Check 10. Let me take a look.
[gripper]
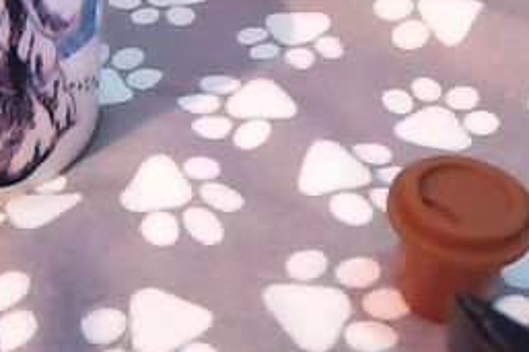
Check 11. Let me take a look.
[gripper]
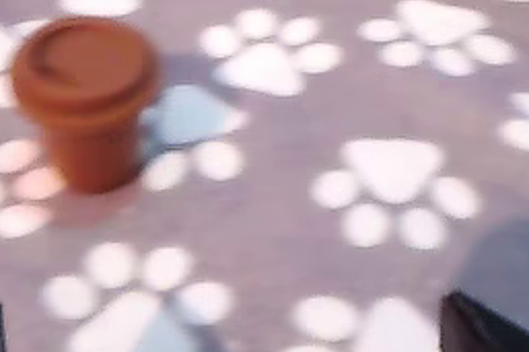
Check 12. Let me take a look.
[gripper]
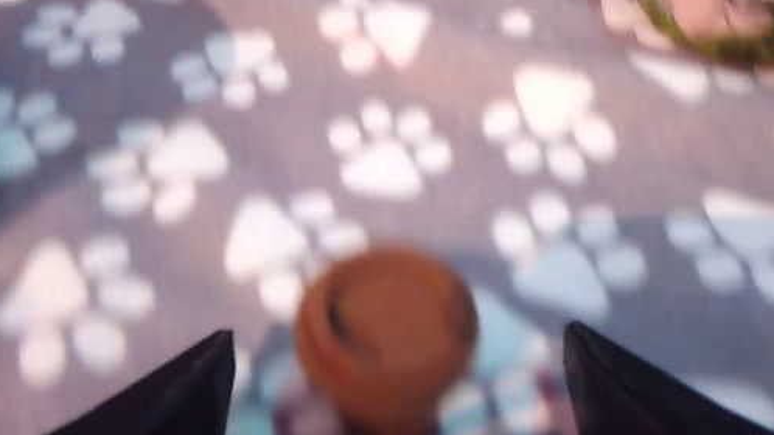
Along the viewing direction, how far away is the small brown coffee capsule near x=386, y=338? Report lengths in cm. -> It's about 11.0 cm away.
